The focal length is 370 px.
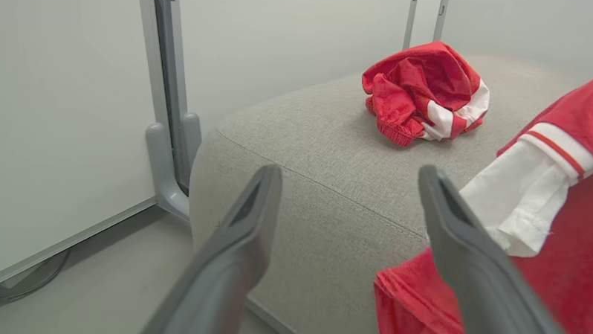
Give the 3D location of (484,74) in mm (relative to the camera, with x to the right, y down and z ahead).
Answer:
(408, -203, 728)

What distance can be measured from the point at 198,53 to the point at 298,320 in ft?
1.849

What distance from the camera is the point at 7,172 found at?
60.7cm

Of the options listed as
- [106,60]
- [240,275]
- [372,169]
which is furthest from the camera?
[106,60]

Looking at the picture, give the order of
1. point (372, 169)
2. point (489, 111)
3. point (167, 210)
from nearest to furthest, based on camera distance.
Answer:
point (372, 169), point (489, 111), point (167, 210)

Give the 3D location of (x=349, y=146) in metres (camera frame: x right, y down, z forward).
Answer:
(0.067, -0.026, 0.450)

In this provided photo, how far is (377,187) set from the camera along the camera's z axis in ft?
1.283

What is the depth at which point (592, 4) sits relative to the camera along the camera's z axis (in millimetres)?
1009

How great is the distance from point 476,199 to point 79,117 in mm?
645

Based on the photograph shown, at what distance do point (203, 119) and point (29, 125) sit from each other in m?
0.318

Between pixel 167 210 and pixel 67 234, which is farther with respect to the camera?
pixel 167 210

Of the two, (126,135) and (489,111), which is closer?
(489,111)

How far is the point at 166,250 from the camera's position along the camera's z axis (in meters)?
0.807

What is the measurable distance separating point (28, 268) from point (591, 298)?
80.2 centimetres

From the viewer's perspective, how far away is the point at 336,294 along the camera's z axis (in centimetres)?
40.8

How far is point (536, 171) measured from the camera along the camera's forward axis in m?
0.198

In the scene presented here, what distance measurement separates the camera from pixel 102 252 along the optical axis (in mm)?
802

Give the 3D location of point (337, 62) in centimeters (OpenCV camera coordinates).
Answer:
(13.6, -34.3, 117.3)

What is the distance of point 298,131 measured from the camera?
1.617 ft

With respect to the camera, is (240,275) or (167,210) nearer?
(240,275)

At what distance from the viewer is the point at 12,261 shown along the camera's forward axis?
2.164ft

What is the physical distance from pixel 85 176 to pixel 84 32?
246 millimetres

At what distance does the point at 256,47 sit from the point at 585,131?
802 millimetres
